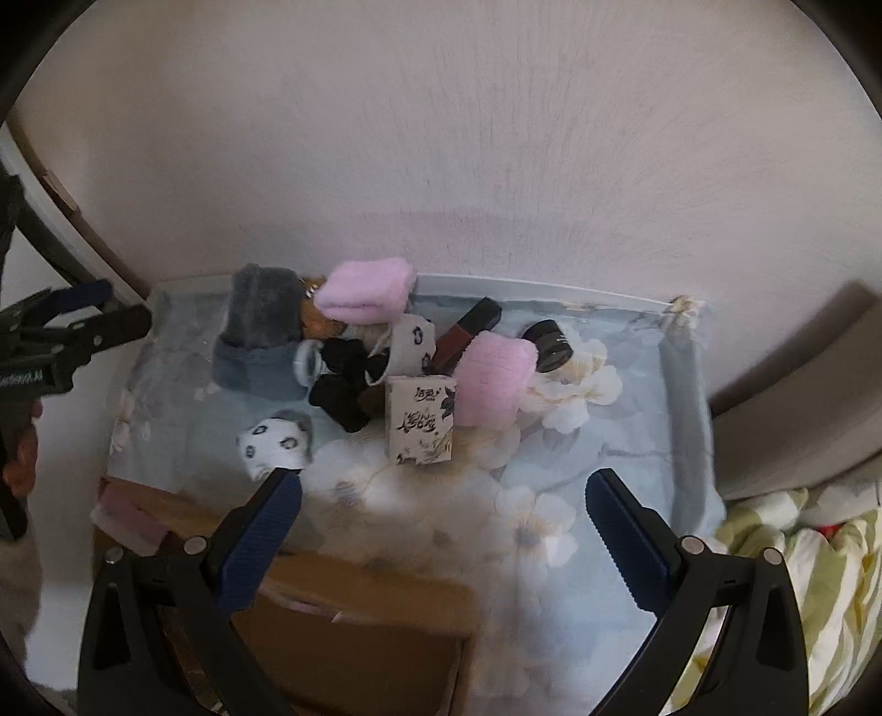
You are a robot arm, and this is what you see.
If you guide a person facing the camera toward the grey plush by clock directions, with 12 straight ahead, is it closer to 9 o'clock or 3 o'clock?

3 o'clock

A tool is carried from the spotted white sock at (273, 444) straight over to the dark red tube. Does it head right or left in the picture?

right

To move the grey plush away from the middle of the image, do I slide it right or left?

left

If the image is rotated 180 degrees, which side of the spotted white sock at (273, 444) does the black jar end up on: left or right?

left

